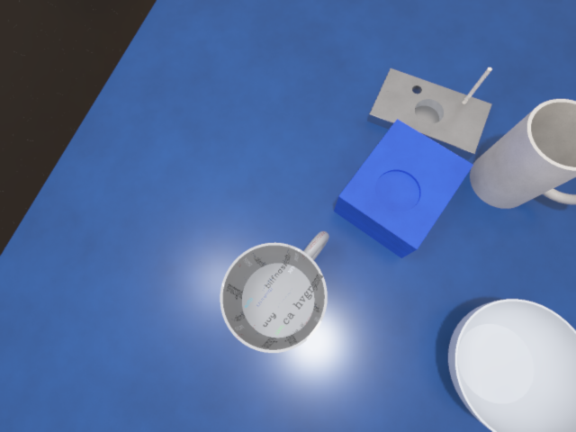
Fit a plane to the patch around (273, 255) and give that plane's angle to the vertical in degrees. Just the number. 5
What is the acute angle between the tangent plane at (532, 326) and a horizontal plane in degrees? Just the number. 56
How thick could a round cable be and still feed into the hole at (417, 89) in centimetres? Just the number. 1.2
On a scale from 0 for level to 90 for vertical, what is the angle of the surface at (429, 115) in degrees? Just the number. 0
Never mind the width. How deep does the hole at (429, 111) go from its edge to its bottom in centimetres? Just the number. 1.3
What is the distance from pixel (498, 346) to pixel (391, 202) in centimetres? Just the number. 17.3
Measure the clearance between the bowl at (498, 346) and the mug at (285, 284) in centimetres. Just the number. 11.5
